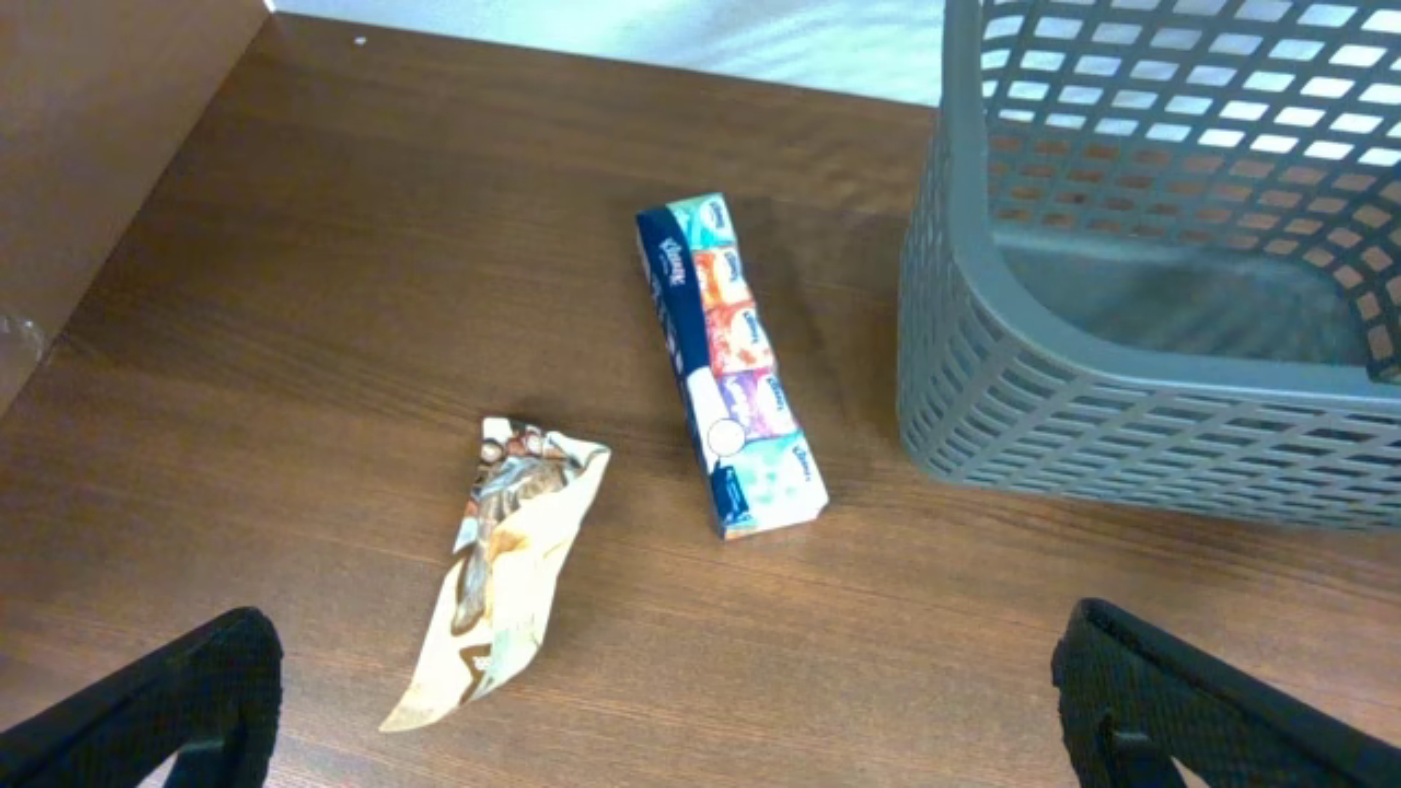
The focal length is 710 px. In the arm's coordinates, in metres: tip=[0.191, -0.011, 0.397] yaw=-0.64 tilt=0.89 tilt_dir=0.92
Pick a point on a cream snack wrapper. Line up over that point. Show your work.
Cream snack wrapper: pixel (537, 469)
Where the gripper would land: (688, 710)
Gap right in the picture ≈ -0.104 m
Gap up in the picture ≈ 0.146 m
Picture right, in the arm's axes = (cos(yaw), sin(yaw)) = (cos(-0.64), sin(-0.64)) = (0.802, -0.597)
Picture up, in the arm's axes = (-sin(yaw), cos(yaw)) = (0.597, 0.802)
Move = gap right × picture right + gap up × picture up = -0.104 × (0.802, -0.597) + 0.146 × (0.597, 0.802) = (0.004, 0.179) m
Goal = tip + move = (0.191, -0.011) + (0.004, 0.179) = (0.195, 0.168) m
Length of the move = √(0.004² + 0.179²) = 0.179 m
Lined up before moving (within 0.02 m)? 0.179 ≥ 0.02, so no
